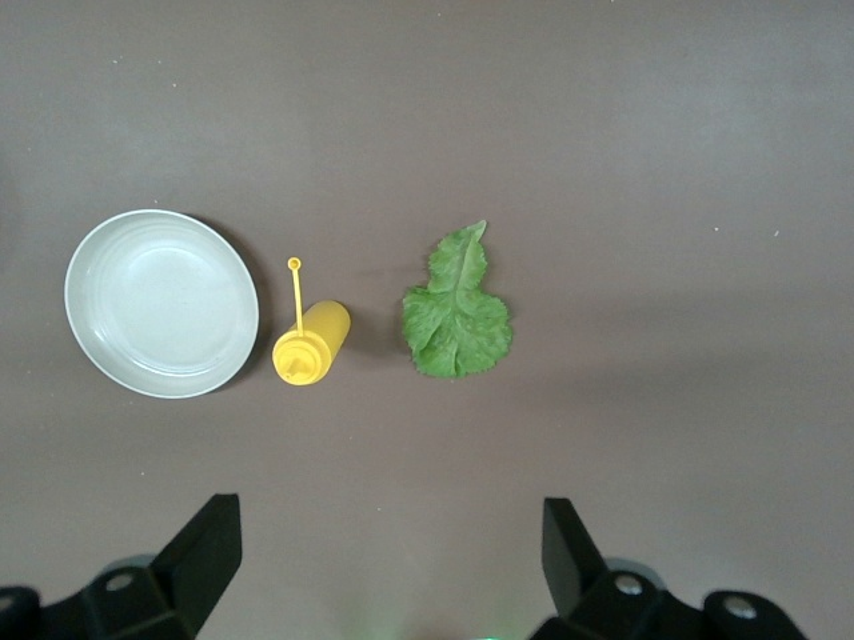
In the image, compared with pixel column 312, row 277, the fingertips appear lower.
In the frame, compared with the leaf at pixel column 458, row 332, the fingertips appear lower.
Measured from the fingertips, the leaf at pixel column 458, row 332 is 38.4 cm away.
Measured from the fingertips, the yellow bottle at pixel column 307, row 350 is 26.4 cm away.
